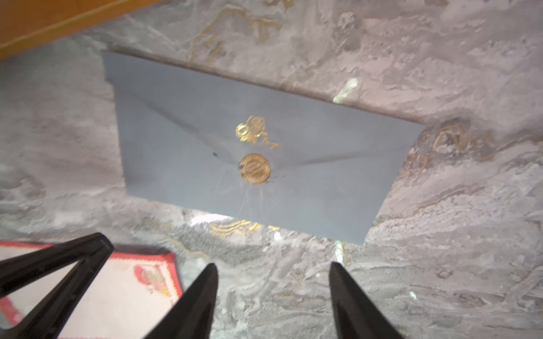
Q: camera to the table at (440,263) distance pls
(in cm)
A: Maybe 18.5 centimeters.
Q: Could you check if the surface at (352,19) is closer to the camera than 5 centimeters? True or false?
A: False.
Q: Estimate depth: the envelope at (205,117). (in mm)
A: The camera is 140 millimeters from the envelope at (205,117).
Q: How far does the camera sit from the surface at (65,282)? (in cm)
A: That's 12.4 centimeters.
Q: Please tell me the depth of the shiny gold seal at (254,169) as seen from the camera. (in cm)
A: Its depth is about 15.4 centimeters.
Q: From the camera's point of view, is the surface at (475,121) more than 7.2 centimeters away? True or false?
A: True.
